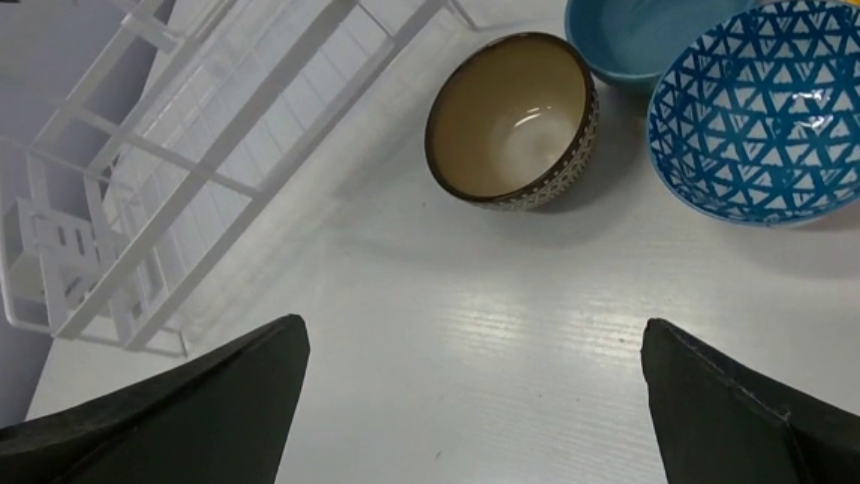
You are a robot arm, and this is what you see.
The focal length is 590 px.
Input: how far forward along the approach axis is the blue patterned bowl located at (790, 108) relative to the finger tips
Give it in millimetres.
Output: 183
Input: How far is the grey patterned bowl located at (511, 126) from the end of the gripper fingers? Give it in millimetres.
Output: 276
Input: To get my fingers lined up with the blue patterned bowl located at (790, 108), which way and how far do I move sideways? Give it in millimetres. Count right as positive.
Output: 164
